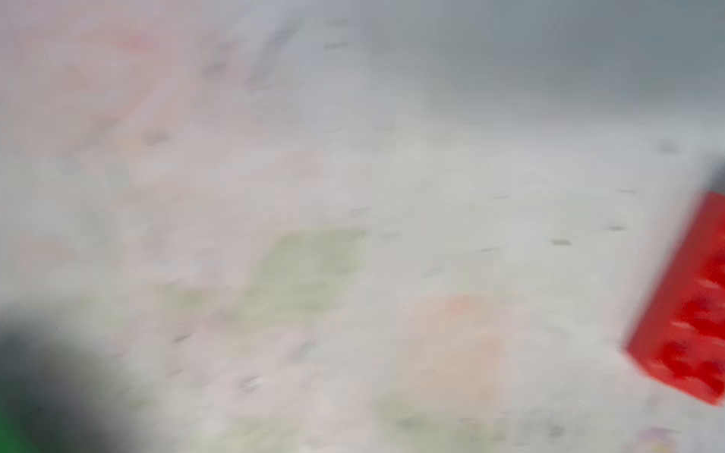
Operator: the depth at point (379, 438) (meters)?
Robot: 0.201 m
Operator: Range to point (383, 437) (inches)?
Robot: 7.9 in
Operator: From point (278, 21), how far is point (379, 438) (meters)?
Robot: 0.148 m
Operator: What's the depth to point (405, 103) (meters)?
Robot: 0.178 m
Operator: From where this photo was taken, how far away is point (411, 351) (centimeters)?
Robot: 19.3 cm
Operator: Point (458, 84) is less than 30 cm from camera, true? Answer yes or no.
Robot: Yes
